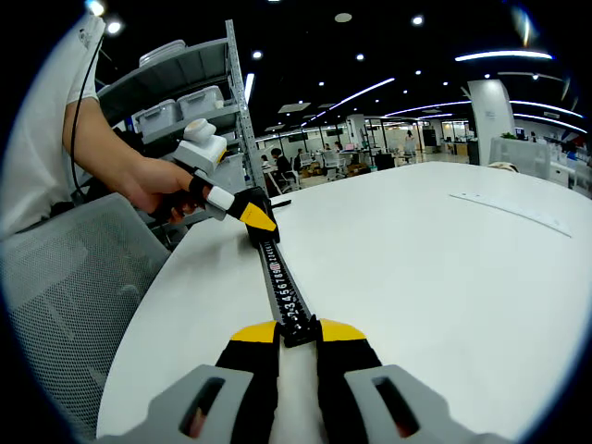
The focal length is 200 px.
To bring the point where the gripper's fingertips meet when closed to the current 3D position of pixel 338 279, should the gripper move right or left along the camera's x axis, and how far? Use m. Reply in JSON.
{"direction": "right", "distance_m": 0.033}

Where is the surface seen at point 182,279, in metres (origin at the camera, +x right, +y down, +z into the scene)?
(-0.168, 0.074, 0.239)

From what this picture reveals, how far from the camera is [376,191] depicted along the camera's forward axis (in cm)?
44.4

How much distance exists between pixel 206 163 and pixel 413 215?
32.4cm

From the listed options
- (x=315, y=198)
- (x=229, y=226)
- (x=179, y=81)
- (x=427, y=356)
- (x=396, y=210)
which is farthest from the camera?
(x=179, y=81)

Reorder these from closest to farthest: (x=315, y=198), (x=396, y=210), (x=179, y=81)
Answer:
(x=396, y=210)
(x=315, y=198)
(x=179, y=81)

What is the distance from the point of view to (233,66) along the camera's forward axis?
79.0cm

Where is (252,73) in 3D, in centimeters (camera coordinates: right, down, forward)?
(-80.3, -263.7, 248.3)

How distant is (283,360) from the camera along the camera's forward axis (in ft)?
0.352

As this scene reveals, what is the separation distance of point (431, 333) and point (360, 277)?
0.089 m

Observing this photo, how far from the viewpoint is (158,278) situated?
0.252 m

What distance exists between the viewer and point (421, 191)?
1.259 ft

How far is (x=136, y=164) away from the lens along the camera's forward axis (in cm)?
18.2

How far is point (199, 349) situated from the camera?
0.398 feet

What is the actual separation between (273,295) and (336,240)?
4.98 inches

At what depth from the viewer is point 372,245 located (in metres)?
0.221

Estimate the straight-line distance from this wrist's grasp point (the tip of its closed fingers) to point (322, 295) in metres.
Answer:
0.041

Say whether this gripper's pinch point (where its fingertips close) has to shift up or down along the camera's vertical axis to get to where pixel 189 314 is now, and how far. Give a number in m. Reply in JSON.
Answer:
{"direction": "down", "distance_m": 0.027}

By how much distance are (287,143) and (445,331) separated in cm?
609.0

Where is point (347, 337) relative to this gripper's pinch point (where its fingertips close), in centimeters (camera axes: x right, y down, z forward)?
(1.9, -1.0, -4.4)

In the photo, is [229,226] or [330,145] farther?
[330,145]

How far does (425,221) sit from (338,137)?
601.3 centimetres

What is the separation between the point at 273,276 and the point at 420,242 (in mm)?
170

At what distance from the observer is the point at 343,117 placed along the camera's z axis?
17.483 ft

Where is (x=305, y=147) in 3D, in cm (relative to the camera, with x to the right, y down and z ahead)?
(19.6, -245.6, 557.9)

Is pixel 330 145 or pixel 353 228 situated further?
pixel 330 145

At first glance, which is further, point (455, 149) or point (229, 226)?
point (455, 149)
